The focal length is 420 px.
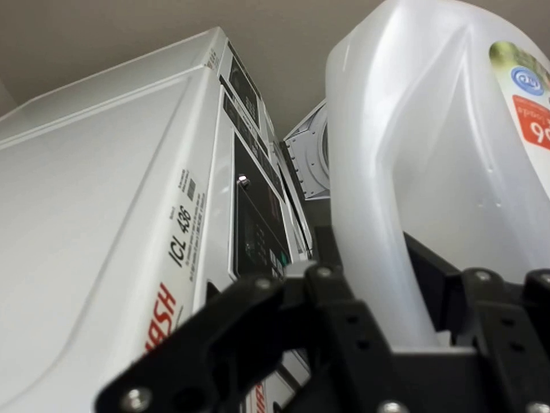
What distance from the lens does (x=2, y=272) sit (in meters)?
0.277

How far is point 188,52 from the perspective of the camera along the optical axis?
1.007 meters

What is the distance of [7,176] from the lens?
0.529m

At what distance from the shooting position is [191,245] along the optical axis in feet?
0.899

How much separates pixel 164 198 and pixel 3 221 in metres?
0.182

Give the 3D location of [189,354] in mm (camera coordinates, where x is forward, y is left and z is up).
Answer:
(92, 19, -32)

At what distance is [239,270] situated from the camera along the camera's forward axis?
334 mm

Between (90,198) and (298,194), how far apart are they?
1.252 meters

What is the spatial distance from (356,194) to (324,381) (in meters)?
0.082

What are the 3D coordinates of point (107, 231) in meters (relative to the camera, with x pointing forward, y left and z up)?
(0.276, 0.109, -0.016)

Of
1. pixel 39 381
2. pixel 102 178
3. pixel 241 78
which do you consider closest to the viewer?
pixel 39 381

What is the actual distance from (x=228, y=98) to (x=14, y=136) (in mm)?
418

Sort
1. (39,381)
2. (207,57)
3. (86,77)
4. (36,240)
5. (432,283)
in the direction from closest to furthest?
(432,283) < (39,381) < (36,240) < (207,57) < (86,77)

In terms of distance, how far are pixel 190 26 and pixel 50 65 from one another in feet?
1.628

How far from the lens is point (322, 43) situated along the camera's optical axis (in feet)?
4.584

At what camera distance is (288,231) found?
23.71 inches

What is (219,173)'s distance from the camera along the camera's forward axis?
1.383 ft

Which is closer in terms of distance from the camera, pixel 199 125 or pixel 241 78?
pixel 199 125

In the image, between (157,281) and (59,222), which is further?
(59,222)

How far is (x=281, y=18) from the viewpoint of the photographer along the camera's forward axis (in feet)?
4.448

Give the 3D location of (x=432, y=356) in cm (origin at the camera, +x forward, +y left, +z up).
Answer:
(9.2, -3.5, -3.3)

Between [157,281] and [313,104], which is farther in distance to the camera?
[313,104]

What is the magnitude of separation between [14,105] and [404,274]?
1.684m
